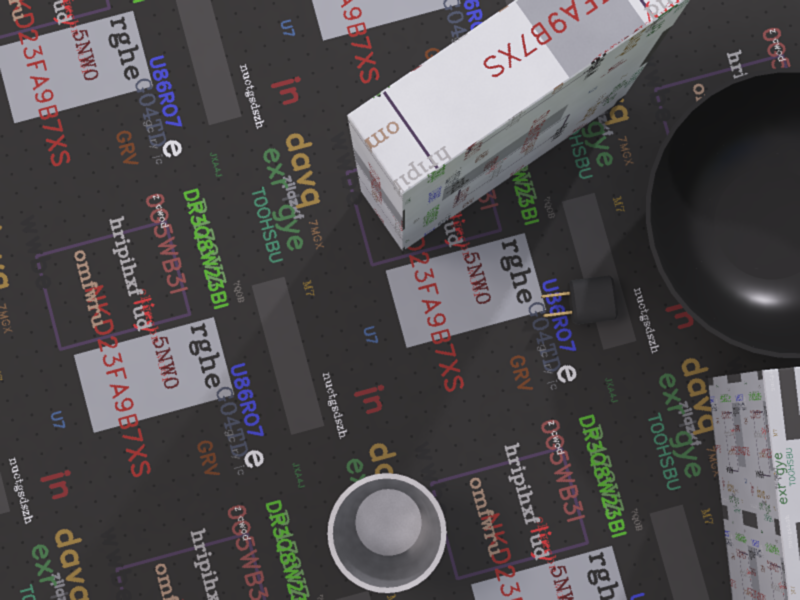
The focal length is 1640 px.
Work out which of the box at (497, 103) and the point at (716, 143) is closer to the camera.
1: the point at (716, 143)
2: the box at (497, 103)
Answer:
2
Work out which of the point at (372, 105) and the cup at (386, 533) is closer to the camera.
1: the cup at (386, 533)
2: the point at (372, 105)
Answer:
2
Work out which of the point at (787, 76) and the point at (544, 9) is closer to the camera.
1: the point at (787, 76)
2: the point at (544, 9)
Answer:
2
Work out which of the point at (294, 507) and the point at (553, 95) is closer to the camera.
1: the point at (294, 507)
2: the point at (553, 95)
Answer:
2
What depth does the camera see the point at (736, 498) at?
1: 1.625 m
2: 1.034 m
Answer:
2
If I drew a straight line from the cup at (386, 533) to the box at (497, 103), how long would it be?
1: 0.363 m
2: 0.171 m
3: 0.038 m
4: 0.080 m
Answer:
1
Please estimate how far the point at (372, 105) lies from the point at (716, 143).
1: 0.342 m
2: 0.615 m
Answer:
1
